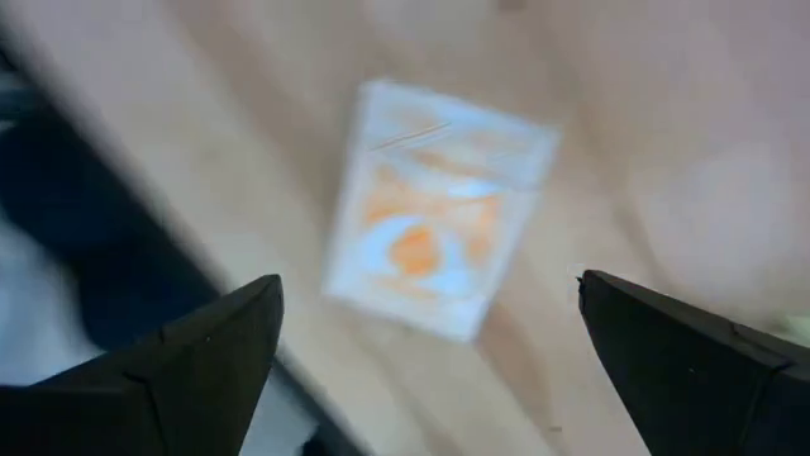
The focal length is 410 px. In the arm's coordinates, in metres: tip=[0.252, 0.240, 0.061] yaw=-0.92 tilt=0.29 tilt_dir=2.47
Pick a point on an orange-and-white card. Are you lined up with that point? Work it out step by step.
Orange-and-white card: at (437, 209)
Spot straight below the gripper: (468, 225)
Gap right in the picture ≈ -0.012 m
Gap up in the picture ≈ 0.005 m
Picture right, in the arm's axes = (cos(yaw), sin(yaw)) = (cos(-0.92), sin(-0.92)) = (0.606, -0.796)
Picture up, in the arm's axes = (-sin(yaw), cos(yaw)) = (0.796, 0.606)
Move = gap right × picture right + gap up × picture up = -0.012 × (0.606, -0.796) + 0.005 × (0.796, 0.606) = (-0.003, 0.013) m
Goal = tip + move = (0.252, 0.240) + (-0.003, 0.013) = (0.249, 0.253) m
Distance to move = √((-0.003)² + 0.013²) = 0.013 m
Lined up (within 0.02 m)? 0.013 < 0.02, so yes
